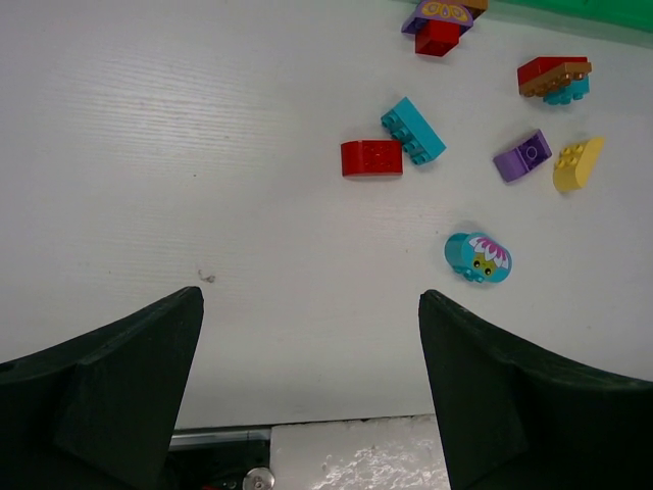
the red brick at pixel 371,158 estimated length	2.4 inches
the red brick at pixel 371,158 width across	1.3 inches
